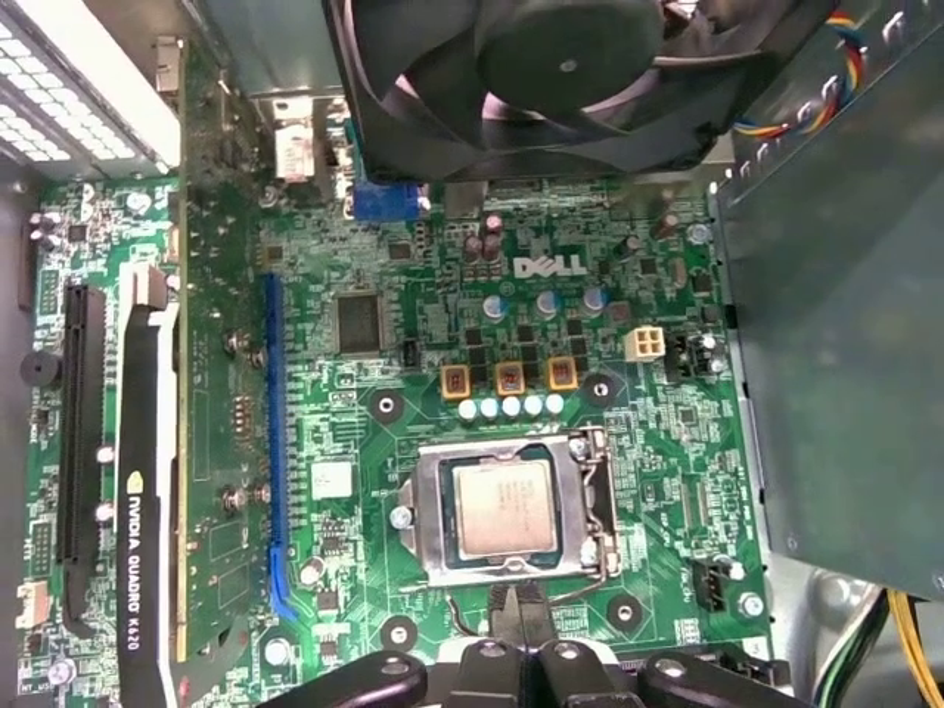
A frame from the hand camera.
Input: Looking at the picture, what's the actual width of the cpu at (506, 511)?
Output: About 1.3 in, judging by the image.
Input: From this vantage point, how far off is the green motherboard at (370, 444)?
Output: It's about 7.8 in away.
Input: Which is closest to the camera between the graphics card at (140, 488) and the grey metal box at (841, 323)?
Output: The graphics card.
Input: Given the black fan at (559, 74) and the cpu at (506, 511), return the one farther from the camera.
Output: The cpu is the more distant one.
